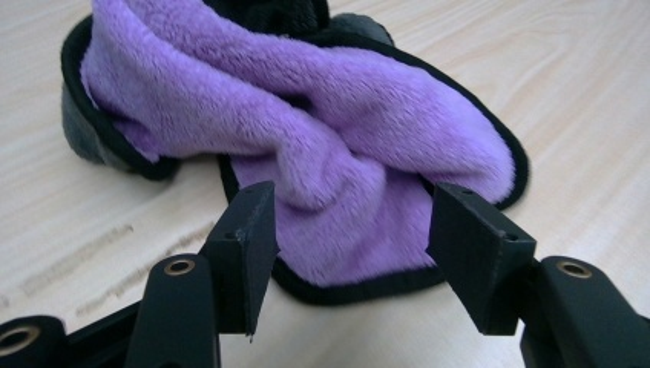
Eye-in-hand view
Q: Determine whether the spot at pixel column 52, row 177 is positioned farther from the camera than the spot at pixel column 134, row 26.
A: yep
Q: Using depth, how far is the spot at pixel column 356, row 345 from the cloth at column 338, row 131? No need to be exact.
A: around 4 inches
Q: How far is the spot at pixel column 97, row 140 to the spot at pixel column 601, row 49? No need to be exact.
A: around 13 inches
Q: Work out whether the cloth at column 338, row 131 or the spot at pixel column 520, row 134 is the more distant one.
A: the spot at pixel column 520, row 134
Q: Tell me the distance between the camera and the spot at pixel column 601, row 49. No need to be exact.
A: around 9 inches
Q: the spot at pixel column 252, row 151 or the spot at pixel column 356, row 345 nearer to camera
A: the spot at pixel column 356, row 345
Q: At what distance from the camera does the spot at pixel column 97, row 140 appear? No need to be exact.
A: around 6 inches
